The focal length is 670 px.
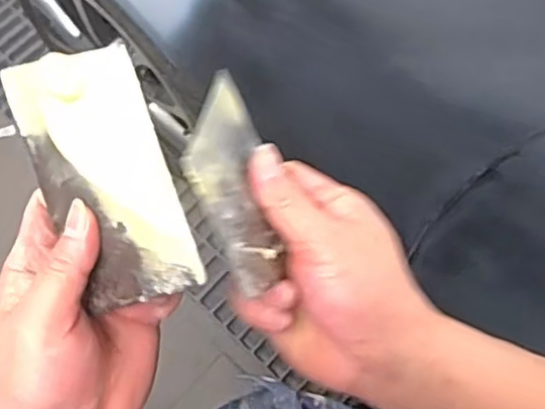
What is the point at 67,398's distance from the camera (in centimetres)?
28.0

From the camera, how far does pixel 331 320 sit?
31.2 centimetres

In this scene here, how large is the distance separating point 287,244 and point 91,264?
0.093 meters

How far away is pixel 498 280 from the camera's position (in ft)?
2.416

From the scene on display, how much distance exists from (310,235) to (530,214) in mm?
408

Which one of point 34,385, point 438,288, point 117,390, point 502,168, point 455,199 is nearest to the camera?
point 34,385

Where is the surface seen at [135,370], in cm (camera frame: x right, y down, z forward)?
(-6.6, 8.0, 32.1)

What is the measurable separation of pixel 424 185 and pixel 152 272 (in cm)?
50.5

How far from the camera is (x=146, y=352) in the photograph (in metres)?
0.330

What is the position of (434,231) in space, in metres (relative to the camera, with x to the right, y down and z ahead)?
(0.177, 0.029, 0.760)

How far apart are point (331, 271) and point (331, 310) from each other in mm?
18

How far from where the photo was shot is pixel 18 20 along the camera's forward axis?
1675 mm

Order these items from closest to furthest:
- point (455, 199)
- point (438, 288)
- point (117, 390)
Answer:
point (117, 390) < point (455, 199) < point (438, 288)

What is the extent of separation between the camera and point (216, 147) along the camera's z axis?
0.307m

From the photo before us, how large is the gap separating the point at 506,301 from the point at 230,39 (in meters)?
0.418

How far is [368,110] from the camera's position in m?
0.742

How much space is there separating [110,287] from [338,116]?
0.504m

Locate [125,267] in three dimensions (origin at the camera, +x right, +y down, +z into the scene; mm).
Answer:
(-65, 28, 291)

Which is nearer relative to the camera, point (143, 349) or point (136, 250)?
point (136, 250)

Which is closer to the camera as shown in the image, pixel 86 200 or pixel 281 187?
pixel 86 200

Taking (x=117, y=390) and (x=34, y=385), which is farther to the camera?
(x=117, y=390)

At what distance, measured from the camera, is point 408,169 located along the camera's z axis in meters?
0.744

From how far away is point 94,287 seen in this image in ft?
0.991
